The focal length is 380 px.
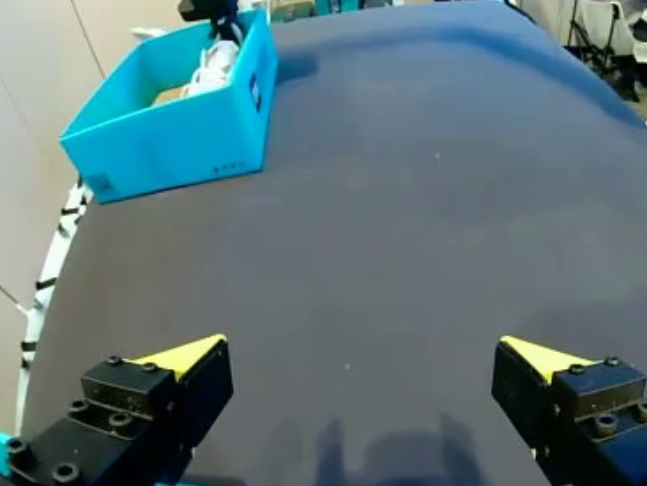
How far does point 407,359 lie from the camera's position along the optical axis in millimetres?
319

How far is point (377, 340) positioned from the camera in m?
0.337

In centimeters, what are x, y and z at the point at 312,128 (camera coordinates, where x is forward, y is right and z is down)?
(56.6, -2.0, -17.8)

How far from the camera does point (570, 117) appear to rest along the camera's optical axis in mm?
474

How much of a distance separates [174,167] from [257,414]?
14.13 inches

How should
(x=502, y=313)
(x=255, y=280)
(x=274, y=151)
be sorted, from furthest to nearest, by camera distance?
(x=274, y=151) → (x=255, y=280) → (x=502, y=313)

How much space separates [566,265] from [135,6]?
2.818m

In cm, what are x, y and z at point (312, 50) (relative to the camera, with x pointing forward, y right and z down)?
(76.5, -3.4, -43.2)

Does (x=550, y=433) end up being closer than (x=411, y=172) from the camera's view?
Yes

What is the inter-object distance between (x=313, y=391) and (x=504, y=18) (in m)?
0.954

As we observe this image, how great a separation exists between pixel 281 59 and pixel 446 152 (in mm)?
483

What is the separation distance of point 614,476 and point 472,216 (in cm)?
38.7

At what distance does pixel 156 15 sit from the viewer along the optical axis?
2.123 meters

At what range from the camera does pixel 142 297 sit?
16.49 inches

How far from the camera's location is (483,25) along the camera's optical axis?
2.406 ft

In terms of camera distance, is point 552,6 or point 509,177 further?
point 552,6

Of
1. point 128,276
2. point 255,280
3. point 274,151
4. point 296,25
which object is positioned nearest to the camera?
point 255,280

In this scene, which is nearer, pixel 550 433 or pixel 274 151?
pixel 550 433

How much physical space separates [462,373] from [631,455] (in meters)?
0.277

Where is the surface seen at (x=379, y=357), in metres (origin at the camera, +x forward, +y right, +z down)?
(0.327, 0.048, 0.105)

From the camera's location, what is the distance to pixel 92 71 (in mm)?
1991

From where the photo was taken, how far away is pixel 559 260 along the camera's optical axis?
1.115 feet

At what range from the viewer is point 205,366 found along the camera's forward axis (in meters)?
0.098
